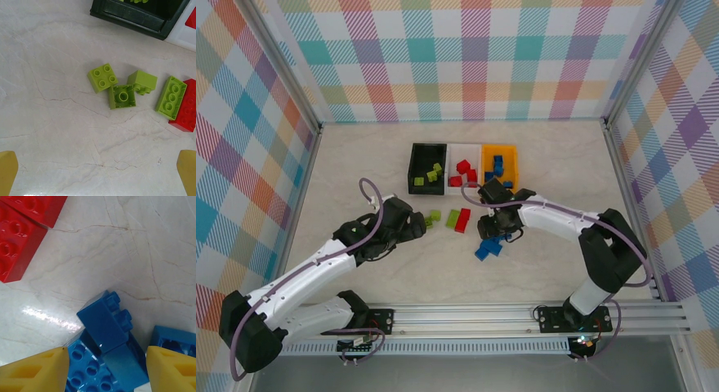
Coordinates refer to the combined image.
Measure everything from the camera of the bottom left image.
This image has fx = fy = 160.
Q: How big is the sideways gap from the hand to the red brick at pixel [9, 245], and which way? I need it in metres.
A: It's 0.065 m left.
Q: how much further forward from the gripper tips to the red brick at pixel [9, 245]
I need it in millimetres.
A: 41 mm forward.
